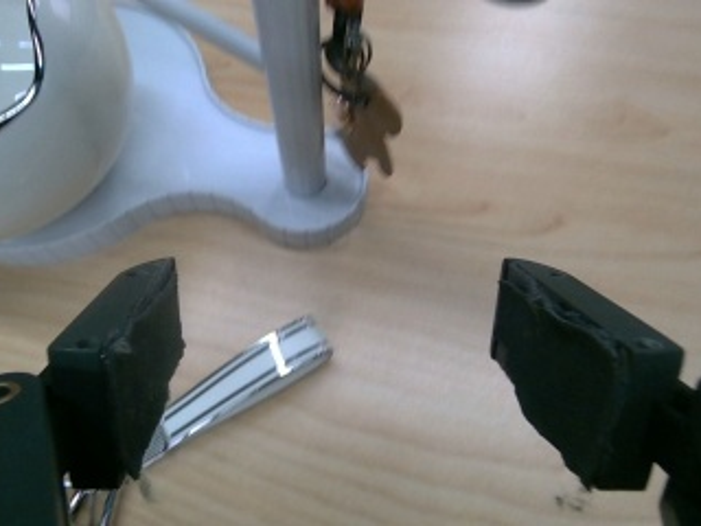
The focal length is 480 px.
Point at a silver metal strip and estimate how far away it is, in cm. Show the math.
Location: (259, 371)
Opposite edges: (215, 370), (238, 410)
Apparent size = sqrt((238 - 215)**2 + (410 - 370)**2) = 46 px
Real size ~ 1.7 cm
Depth = focal length * real size / apparent size = 480 * 1.7 / 46 = 17.7 cm
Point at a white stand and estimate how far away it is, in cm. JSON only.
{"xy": [198, 165], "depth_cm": 22.9}
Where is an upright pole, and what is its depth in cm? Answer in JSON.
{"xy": [292, 88], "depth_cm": 16.0}
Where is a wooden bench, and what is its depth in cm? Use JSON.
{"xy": [546, 165], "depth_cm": 22.9}
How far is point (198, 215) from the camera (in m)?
0.233
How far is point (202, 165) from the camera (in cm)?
22.9
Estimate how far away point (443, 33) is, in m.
0.269
